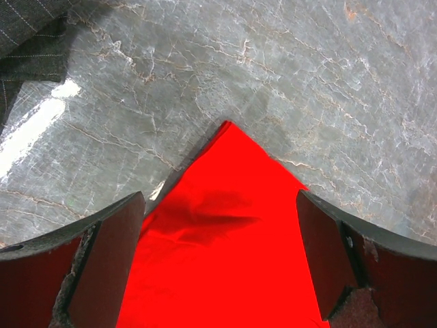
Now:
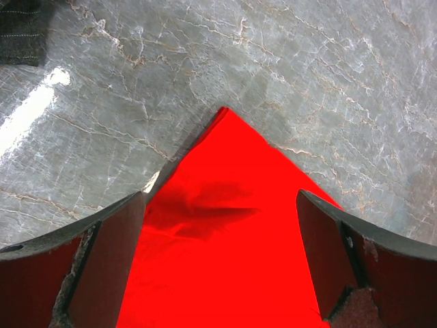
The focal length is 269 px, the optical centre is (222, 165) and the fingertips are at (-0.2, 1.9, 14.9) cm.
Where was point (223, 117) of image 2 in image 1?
[226, 130]
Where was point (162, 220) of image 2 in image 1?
[166, 225]
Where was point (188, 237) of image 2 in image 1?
[191, 242]
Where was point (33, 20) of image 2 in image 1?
[58, 42]
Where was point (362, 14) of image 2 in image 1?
[359, 36]
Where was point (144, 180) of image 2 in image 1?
[150, 187]
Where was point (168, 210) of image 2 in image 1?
[173, 216]
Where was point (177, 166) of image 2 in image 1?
[182, 175]
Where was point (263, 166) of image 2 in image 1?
[264, 177]
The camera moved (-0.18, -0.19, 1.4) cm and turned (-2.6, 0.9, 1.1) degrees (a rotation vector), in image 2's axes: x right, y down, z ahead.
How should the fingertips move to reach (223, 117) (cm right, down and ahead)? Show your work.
In image 1: (226, 130)
Lens distortion: small
Corrected for the turn = (226, 130) rotated by (2.6, -0.9, -1.1) degrees = (221, 117)
Shift in x = 221 - 223 = -2 px, too small to triangulate
Depth by eye ~ 22.4 cm
Right of the camera = (x - centre x) * depth / focal length = (223 - 222) * 22.4 / 269 = 0.1 cm
Down from the camera = (y - centre y) * depth / focal length = (117 - 165) * 22.4 / 269 = -4.0 cm
Offset = (right, down, depth) - fingertips = (0.1, -4.0, 22.4) - (-0.2, 1.9, 14.9) = (0.3, -5.9, 7.5) cm
Would closing now pinch that exact spot? no
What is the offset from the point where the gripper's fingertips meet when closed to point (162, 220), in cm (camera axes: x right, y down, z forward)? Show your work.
In image 1: (166, 225)
Lens distortion: small
Corrected for the turn = (166, 225) rotated by (2.6, -0.9, -1.1) degrees = (163, 214)
Shift in y = 214 - 220 = -6 px, too small to triangulate
Depth by eye ~ 21.3 cm
Right of the camera = (x - centre x) * depth / focal length = (162 - 222) * 21.3 / 269 = -4.8 cm
Down from the camera = (y - centre y) * depth / focal length = (220 - 165) * 21.3 / 269 = 4.4 cm
Offset = (right, down, depth) - fingertips = (-4.8, 4.4, 21.3) - (-0.2, 1.9, 14.9) = (-4.6, 2.5, 6.4) cm
Would closing now pinch that exact spot? no
